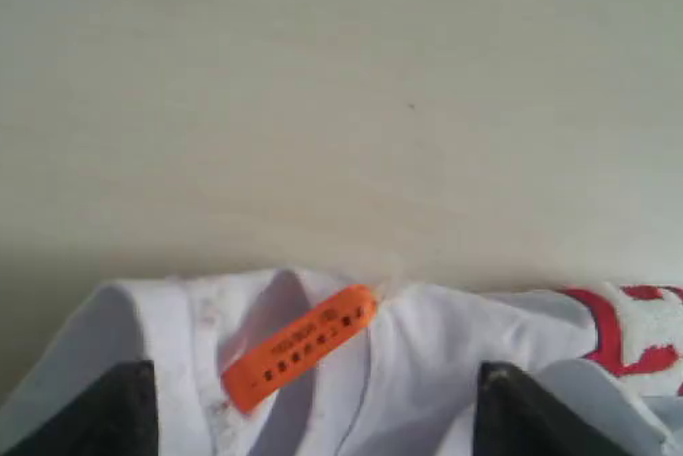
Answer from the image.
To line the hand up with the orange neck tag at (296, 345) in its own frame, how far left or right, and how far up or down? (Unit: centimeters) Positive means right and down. (-0.7, 3.0)
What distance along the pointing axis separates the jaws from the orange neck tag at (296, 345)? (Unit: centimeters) 7.4
